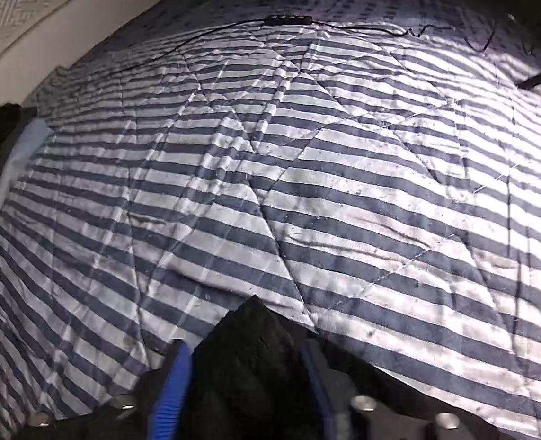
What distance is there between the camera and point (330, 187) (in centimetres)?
18.4

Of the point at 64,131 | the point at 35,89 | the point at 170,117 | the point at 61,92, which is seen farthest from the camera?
the point at 35,89

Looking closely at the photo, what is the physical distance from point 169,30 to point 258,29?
24.9cm

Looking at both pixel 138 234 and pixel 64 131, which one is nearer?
pixel 138 234

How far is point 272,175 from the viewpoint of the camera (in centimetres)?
20.0

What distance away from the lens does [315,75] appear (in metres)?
0.26

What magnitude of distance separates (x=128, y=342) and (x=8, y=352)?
0.17 metres

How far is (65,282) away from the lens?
0.20 metres

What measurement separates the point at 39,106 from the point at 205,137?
23.03 inches

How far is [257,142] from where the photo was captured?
221 mm

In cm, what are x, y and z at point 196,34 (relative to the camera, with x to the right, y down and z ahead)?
(-11.3, -32.3, 41.4)

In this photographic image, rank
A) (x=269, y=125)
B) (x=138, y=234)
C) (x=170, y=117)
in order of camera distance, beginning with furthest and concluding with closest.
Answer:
1. (x=170, y=117)
2. (x=269, y=125)
3. (x=138, y=234)

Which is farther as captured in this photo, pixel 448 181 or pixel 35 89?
pixel 35 89

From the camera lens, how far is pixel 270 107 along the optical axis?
0.24 m

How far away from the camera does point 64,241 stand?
22.1cm

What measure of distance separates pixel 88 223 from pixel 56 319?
90 mm

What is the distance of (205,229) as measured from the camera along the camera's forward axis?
0.19 meters

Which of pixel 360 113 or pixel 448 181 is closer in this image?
pixel 448 181

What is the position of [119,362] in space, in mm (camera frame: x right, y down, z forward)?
(-95, 88, 150)

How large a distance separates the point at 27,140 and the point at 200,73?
0.950 feet

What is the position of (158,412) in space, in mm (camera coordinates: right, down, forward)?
(-31, 53, 65)

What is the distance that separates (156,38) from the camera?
18.68 inches
